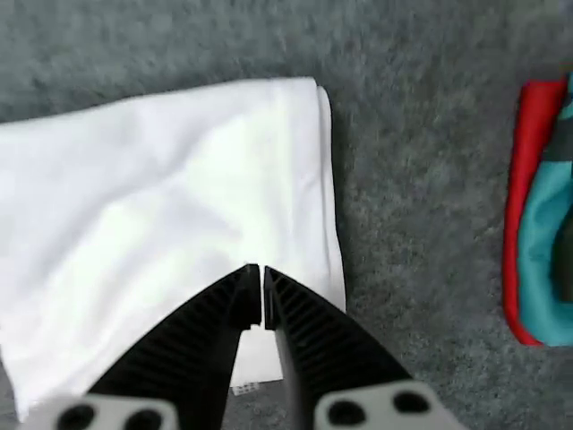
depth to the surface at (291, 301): 0.109 m.
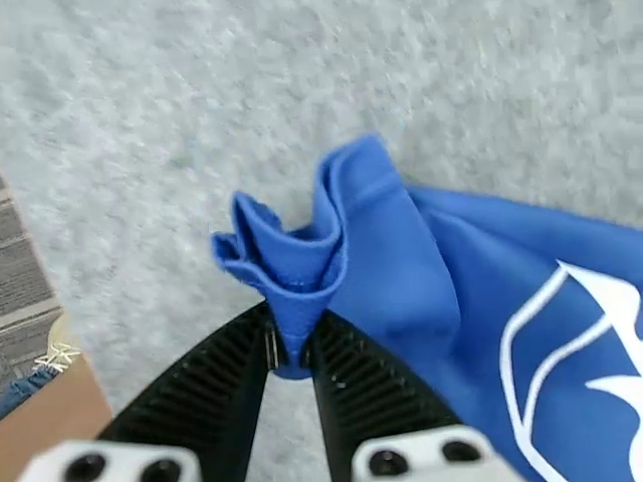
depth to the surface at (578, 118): 0.160 m.
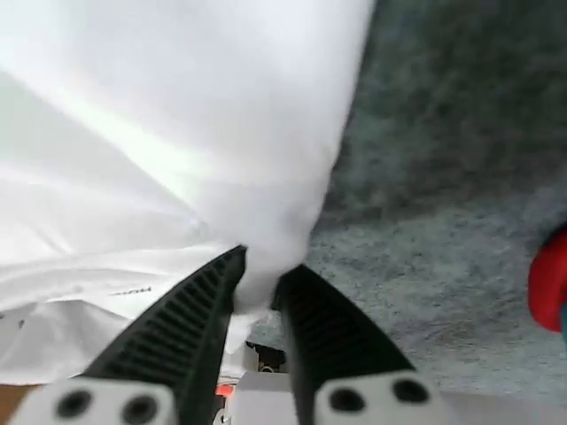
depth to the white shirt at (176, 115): 0.084 m.
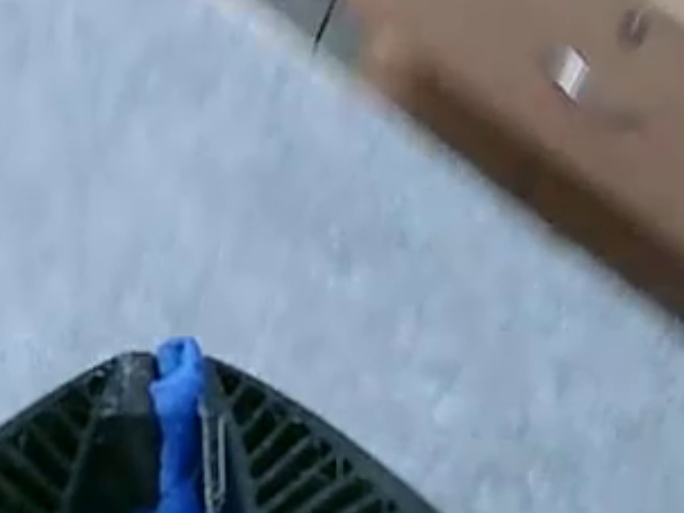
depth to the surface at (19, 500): 0.100 m.
